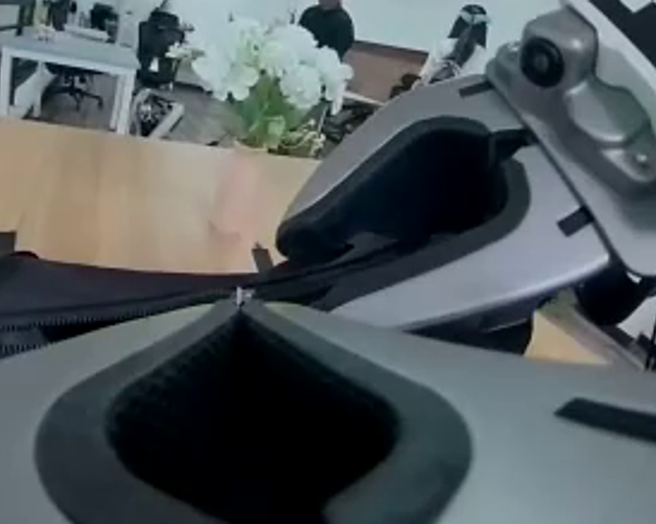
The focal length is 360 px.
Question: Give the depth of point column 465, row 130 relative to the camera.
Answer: 13.4 centimeters.

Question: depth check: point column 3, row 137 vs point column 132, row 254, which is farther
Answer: Point column 3, row 137.

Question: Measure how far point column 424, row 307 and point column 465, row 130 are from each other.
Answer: 6.8 centimeters.

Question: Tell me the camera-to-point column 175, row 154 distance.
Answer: 65.8 centimeters.

